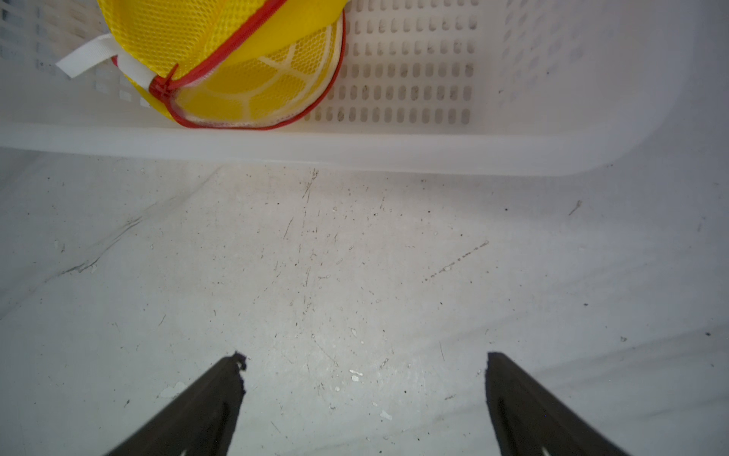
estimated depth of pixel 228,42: 15 centimeters
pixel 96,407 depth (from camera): 27 centimeters
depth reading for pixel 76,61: 17 centimeters
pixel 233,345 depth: 23 centimeters
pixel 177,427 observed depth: 6 centimeters
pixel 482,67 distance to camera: 19 centimeters
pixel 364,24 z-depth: 21 centimeters
